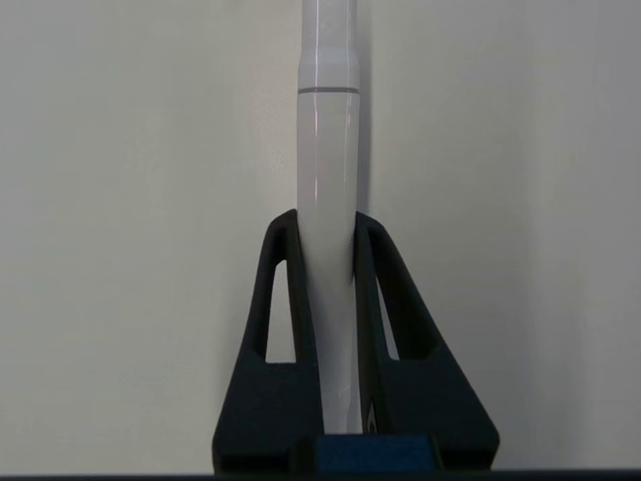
Judging by eye, point (290, 159) is 6.0 in from the camera.
Judging by eye, point (447, 65) is 5.8 in from the camera.
Judging by eye, point (76, 246) is 6.3 in from the camera.
Judging by eye, point (210, 214) is 6.0 in from the camera.
Judging by eye, point (245, 169) is 6.0 in from the camera.
Judging by eye, point (629, 65) is 5.5 in from the camera.
